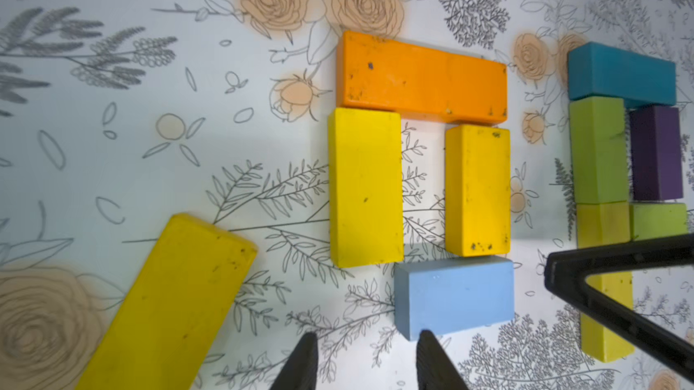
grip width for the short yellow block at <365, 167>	3.1 centimetres
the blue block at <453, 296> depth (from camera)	12.9 centimetres
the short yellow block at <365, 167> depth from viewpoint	11.5 centimetres
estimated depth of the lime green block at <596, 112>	16.5 centimetres
